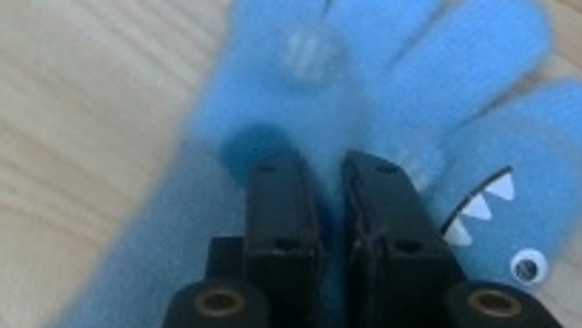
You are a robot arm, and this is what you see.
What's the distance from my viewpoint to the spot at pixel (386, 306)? Around 7.4 centimeters.
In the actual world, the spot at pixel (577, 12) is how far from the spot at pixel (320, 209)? Around 8.2 centimeters.
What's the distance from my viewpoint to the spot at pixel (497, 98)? Around 10.6 centimeters.
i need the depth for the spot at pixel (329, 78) Around 10.2 centimeters.
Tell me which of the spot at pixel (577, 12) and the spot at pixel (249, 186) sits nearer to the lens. The spot at pixel (249, 186).
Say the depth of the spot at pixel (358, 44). Around 10.6 centimeters.
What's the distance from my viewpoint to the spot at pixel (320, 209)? Around 9.5 centimeters.
